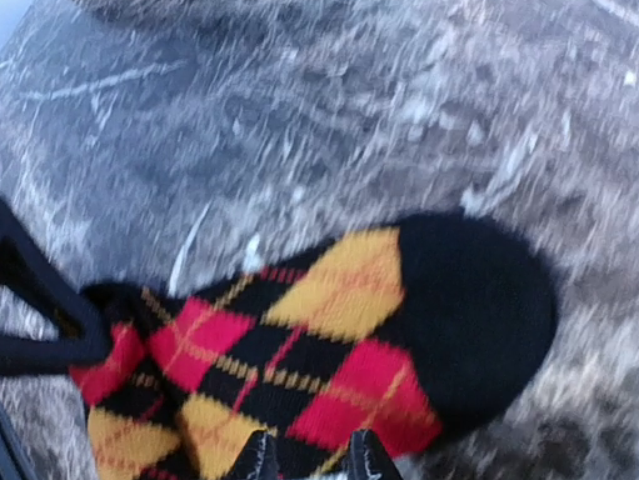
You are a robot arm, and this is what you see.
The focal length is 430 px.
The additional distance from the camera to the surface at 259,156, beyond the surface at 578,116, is 5.1 centimeters.
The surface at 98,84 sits 25.9 centimeters from the camera.
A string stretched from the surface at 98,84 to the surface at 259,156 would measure 17.7 centimeters.
